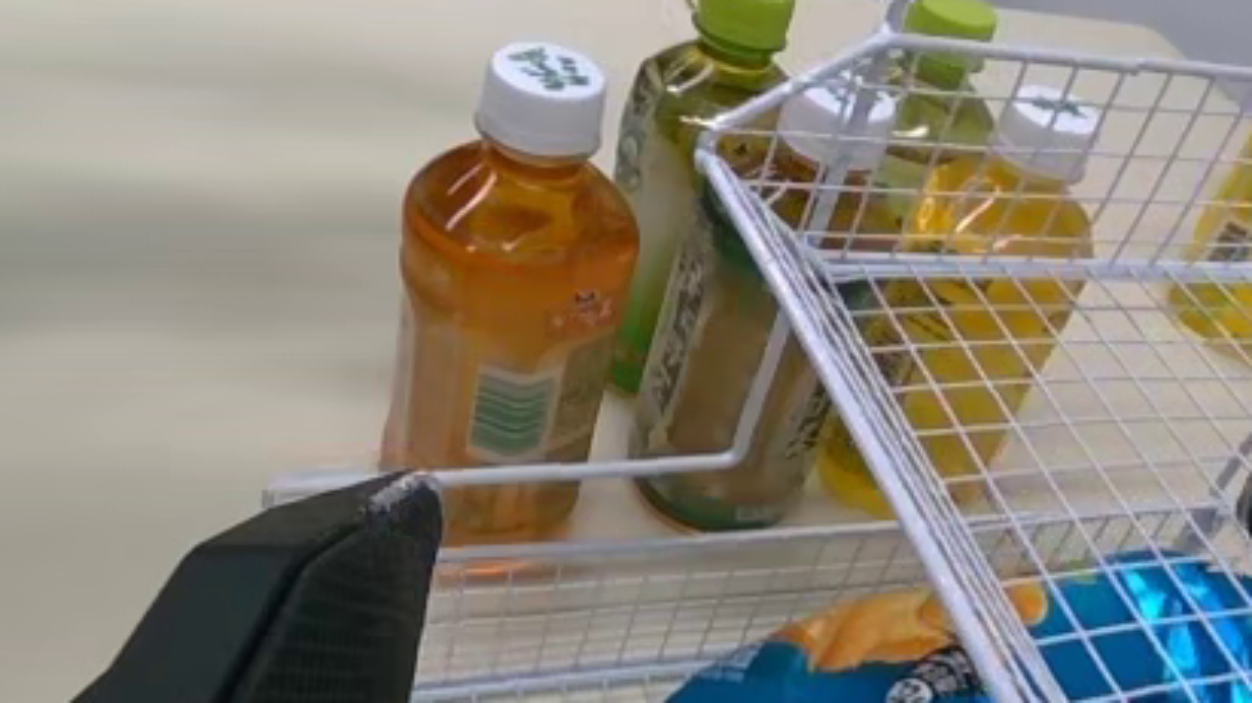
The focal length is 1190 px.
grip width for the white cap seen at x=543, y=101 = 0.03 m
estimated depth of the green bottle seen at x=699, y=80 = 0.36 m
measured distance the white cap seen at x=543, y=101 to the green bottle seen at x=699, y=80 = 0.09 m
